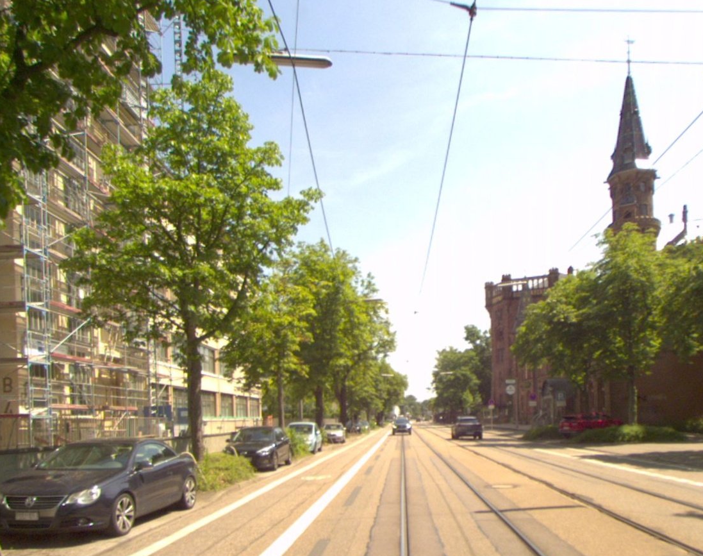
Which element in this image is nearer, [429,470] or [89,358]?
[429,470]

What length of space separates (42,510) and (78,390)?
21.4 meters

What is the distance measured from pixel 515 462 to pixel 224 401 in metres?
44.9

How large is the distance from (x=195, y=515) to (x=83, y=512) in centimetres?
323

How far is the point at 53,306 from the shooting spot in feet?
79.4

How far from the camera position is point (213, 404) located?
55.8 m

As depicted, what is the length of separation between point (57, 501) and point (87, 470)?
2064 mm

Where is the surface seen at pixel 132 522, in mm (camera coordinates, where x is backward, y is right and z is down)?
(-8684, -3380, 3738)

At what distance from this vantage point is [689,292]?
759 inches

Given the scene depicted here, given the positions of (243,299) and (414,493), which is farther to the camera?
(243,299)

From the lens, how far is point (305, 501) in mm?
11501

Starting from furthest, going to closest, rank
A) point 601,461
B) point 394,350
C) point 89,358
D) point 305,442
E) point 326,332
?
point 394,350, point 326,332, point 89,358, point 305,442, point 601,461

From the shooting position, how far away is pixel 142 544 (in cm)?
833

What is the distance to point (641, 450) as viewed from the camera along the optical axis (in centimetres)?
2188

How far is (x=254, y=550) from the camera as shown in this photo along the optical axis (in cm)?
723

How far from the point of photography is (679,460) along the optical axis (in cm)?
1733

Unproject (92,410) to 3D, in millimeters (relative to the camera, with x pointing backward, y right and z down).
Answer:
(-25638, -11119, 5761)

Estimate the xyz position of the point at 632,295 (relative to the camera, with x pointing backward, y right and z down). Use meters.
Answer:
(-29.65, 14.51, 0.85)

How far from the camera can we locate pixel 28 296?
23.8 metres

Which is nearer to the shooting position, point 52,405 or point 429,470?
point 429,470

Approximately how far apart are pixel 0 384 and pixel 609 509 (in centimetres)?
2255

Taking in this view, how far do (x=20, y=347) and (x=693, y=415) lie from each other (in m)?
38.7

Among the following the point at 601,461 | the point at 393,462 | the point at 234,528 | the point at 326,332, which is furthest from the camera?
the point at 326,332
